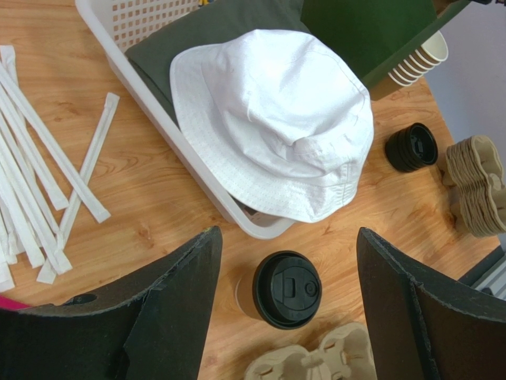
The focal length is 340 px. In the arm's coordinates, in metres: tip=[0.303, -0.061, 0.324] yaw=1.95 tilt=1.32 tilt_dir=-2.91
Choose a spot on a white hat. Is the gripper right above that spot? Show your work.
White hat: at (272, 96)
Spot straight below the gripper: (156, 299)
Gap right in the image ≈ 0.058 m
Gap up in the image ≈ 0.201 m
Image right, in the arm's axes = (cos(yaw), sin(yaw)) = (cos(1.95), sin(1.95)) = (-0.370, 0.929)
Image up, in the arm's axes = (-sin(yaw), cos(yaw)) = (-0.929, -0.370)
Move = gap right × image right + gap up × image up = 0.058 × (-0.370, 0.929) + 0.201 × (-0.929, -0.370) = (-0.208, -0.020) m
New position = tip + move = (0.303, -0.061) + (-0.208, -0.020) = (0.095, -0.081) m
Distance to move = √((-0.208)² + (-0.020)²) = 0.209 m
Lined up (within 0.02 m)? 0.209 ≥ 0.02, so no
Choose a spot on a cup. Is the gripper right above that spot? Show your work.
Cup: at (277, 291)
Spot straight below the gripper: (156, 299)
Gap right in the image ≈ 0.109 m
Gap up in the image ≈ 0.008 m
Image right, in the arm's axes = (cos(yaw), sin(yaw)) = (cos(1.95), sin(1.95)) = (-0.370, 0.929)
Image up, in the arm's axes = (-sin(yaw), cos(yaw)) = (-0.929, -0.370)
Move = gap right × image right + gap up × image up = 0.109 × (-0.370, 0.929) + 0.008 × (-0.929, -0.370) = (-0.048, 0.098) m
New position = tip + move = (0.303, -0.061) + (-0.048, 0.098) = (0.255, 0.037) m
Distance to move = √((-0.048)² + 0.098²) = 0.109 m
Lined up (within 0.02 m)? 0.109 ≥ 0.02, so no
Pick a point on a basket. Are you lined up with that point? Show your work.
Basket: at (123, 20)
Spot straight below the gripper: (156, 299)
Gap right in the image ≈ -0.106 m
Gap up in the image ≈ 0.323 m
Image right, in the arm's axes = (cos(yaw), sin(yaw)) = (cos(1.95), sin(1.95)) = (-0.370, 0.929)
Image up, in the arm's axes = (-sin(yaw), cos(yaw)) = (-0.929, -0.370)
Move = gap right × image right + gap up × image up = -0.106 × (-0.370, 0.929) + 0.323 × (-0.929, -0.370) = (-0.261, -0.218) m
New position = tip + move = (0.303, -0.061) + (-0.261, -0.218) = (0.042, -0.279) m
Distance to move = √((-0.261)² + (-0.218)²) = 0.340 m
Lined up (within 0.02 m)? 0.340 ≥ 0.02, so no
